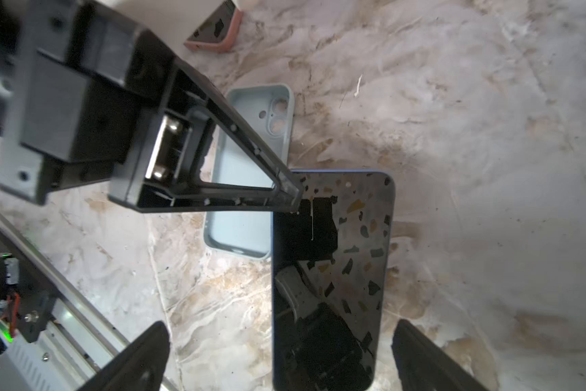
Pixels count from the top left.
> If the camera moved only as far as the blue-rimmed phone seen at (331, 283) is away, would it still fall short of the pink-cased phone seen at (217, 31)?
yes
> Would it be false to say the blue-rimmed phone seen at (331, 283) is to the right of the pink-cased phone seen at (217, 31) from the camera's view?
no
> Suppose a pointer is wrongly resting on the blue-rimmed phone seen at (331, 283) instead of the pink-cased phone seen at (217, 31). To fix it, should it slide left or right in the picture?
left
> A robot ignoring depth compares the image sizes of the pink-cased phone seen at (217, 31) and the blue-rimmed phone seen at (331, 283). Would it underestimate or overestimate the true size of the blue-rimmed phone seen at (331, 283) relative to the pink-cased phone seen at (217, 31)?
overestimate
